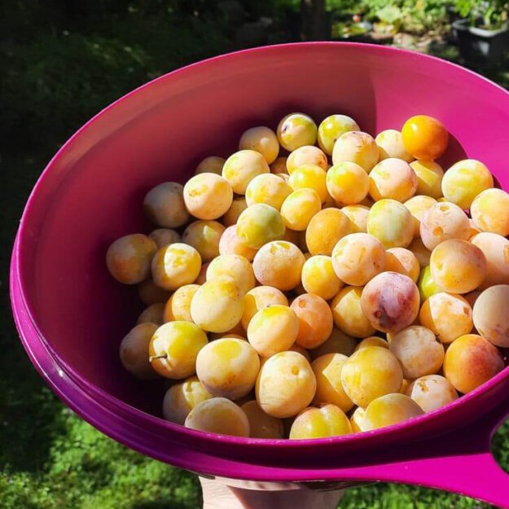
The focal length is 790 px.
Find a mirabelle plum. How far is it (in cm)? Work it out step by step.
Pixel: (218, 418)
Edges: (188, 413), (248, 423)
Apparent span = √((248 - 188)² + (423 - 413)²) = 61 px
Actual span ≈ 2.9 cm
Depth = focal length × actual span / apparent span = 790 × 2.9 / 61 = 37.6 cm
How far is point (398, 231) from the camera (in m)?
0.424
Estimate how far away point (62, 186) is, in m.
0.407
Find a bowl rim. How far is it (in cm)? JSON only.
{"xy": [235, 441], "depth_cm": 34.2}
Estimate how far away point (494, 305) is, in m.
0.390
